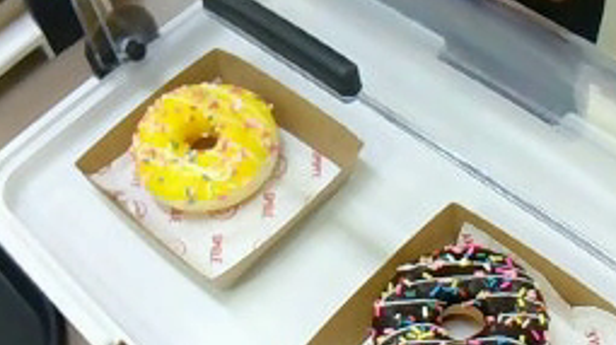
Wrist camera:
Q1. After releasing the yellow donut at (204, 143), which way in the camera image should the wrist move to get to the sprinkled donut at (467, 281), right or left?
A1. right

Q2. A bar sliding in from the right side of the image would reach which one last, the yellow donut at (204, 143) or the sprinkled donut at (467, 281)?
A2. the yellow donut

